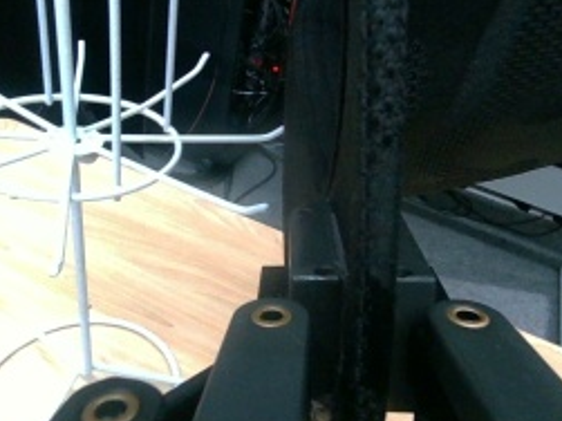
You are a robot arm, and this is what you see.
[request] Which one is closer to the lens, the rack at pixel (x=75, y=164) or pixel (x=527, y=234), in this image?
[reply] The rack at pixel (x=75, y=164).
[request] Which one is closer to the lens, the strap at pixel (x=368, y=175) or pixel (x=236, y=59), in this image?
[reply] The strap at pixel (x=368, y=175).
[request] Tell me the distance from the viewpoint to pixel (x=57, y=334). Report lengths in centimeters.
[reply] Around 38.4 centimeters.
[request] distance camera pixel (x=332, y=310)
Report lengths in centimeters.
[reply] Around 7.9 centimeters.
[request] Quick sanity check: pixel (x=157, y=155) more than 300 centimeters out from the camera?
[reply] No.
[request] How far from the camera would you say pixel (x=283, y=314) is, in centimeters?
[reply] Around 7.4 centimeters.
